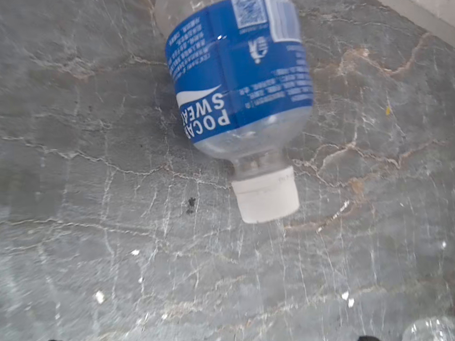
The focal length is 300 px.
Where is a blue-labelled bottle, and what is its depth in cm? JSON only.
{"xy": [226, 13], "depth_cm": 11.7}
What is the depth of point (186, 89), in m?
0.131
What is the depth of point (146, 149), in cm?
16.4
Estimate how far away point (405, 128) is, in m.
0.238
